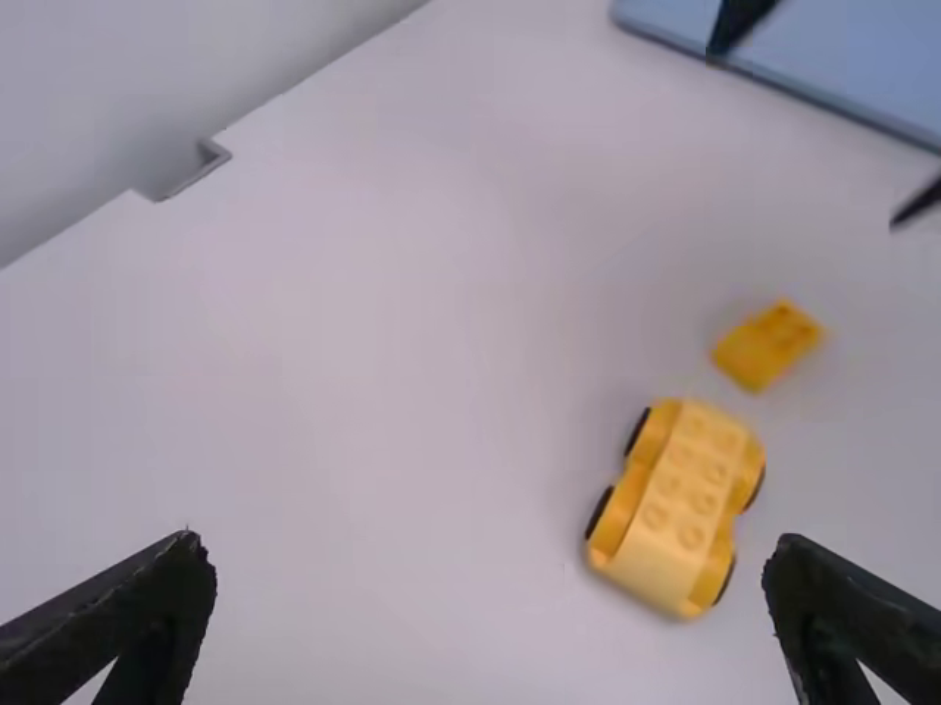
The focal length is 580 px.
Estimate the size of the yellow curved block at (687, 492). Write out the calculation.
True size ≈ 9.0 cm
Edge pixels: (637, 595), (726, 416)
Size in pixels = sqrt((726 - 637)^2 + (595 - 416)^2) = 200 px
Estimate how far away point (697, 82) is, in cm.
46.7
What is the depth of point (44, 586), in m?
0.256
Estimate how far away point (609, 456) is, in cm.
29.3
